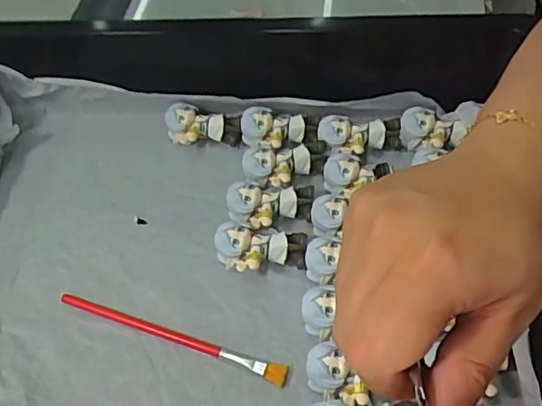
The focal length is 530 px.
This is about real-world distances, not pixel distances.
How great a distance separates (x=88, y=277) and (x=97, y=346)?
53 mm

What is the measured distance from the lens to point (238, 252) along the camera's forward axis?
364mm

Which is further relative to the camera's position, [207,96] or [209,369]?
[207,96]

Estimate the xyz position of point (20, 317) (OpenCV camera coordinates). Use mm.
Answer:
(-175, 80, 372)

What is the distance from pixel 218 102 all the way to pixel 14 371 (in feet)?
0.791

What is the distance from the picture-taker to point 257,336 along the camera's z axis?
0.349m

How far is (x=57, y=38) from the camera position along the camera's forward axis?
406mm

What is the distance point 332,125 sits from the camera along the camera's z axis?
16.05 inches

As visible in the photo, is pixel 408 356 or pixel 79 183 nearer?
pixel 408 356

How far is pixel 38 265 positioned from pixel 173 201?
0.109 m

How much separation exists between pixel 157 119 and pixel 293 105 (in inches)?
4.73

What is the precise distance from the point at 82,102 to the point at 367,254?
1.164 feet

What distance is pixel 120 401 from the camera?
333mm

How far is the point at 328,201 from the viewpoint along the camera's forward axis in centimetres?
37.0

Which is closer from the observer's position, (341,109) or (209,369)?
(209,369)

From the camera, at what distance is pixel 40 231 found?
41.0 cm

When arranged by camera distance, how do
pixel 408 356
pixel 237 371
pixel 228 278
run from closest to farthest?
1. pixel 408 356
2. pixel 237 371
3. pixel 228 278

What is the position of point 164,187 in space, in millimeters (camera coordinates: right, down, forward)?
(-84, -13, 422)

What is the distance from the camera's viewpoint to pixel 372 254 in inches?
6.72

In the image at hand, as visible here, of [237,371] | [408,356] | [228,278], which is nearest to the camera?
[408,356]

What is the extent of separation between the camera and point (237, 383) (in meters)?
0.333

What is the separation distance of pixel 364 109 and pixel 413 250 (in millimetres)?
280

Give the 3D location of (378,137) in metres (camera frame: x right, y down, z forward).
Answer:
(0.083, -0.050, 0.410)
